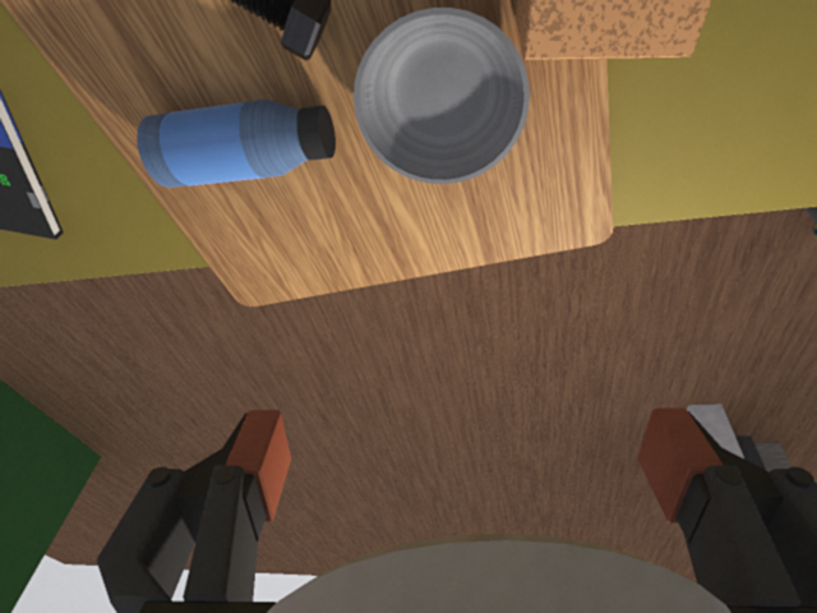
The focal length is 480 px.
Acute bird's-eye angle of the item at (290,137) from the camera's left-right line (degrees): 10 degrees
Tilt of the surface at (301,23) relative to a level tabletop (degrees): 0 degrees
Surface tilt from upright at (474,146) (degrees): 44 degrees
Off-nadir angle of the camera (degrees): 46 degrees
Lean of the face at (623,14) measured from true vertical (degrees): 90 degrees
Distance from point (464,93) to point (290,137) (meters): 0.104 m
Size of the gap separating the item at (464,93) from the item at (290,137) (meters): 0.020 m
